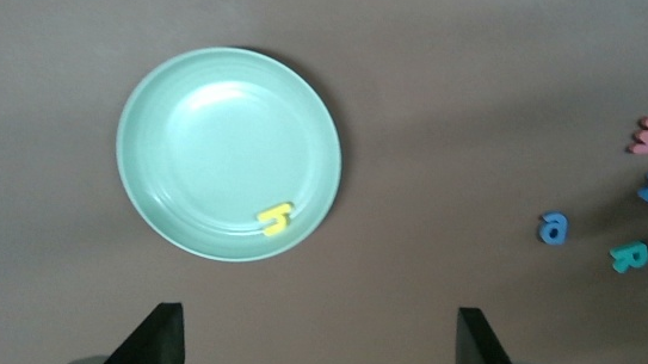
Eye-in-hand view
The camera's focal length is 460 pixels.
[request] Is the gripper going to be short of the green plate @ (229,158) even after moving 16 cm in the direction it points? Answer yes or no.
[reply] yes
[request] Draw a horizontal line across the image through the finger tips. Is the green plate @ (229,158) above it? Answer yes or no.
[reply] yes
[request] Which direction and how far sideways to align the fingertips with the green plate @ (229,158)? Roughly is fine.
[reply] left: 10 cm
